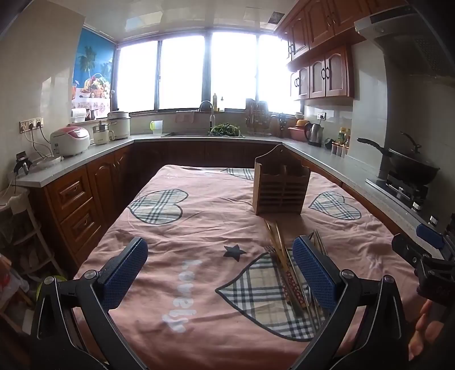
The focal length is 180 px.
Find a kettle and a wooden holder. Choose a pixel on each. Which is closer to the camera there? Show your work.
Kettle: at (313, 130), depth ≈ 152.0 cm
Wooden holder: at (281, 179), depth ≈ 43.8 cm
Comparison: 43.8 < 152.0
Closer to the camera: wooden holder
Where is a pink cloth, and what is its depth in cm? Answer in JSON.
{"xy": [209, 334], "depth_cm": 17.4}
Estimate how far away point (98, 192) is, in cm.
105.9
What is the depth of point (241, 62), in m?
1.908
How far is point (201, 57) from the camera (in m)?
1.876
